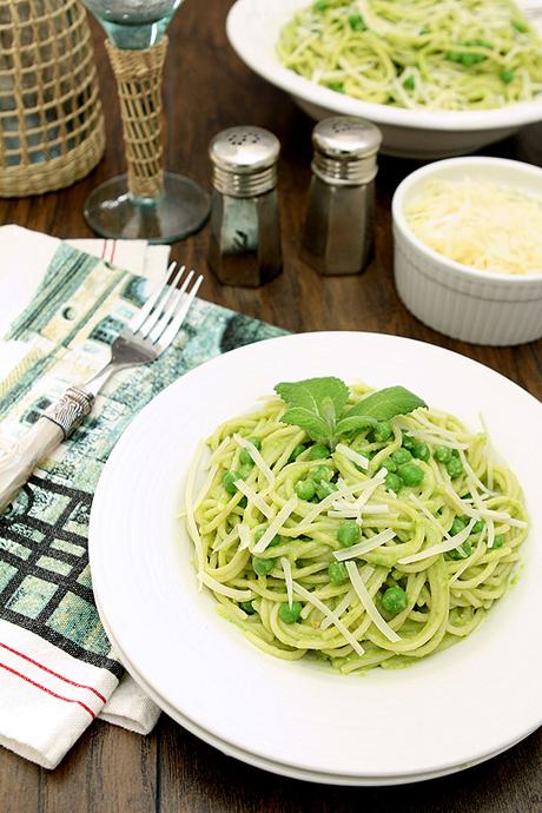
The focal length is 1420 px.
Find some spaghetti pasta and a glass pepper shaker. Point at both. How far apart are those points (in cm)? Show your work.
Spaghetti pasta: pixel (352, 546), depth ≈ 64.2 cm
Glass pepper shaker: pixel (245, 206), depth ≈ 87.1 cm
Gap in the image plane ≈ 19.2 cm
Depth gap = 87.1 - 64.2 = 22.9 cm
Straight-line distance = sqrt(gap in the image plane^2 + depth gap^2) = sqrt(19.2^2 + 22.9^2) = 29.9 cm
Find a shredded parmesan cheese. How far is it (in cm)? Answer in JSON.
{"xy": [370, 603], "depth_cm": 63.7}
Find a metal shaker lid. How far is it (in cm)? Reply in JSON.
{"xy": [345, 150], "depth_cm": 86.2}
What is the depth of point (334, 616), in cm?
63.7
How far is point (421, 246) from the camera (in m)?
0.84
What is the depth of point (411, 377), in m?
0.76
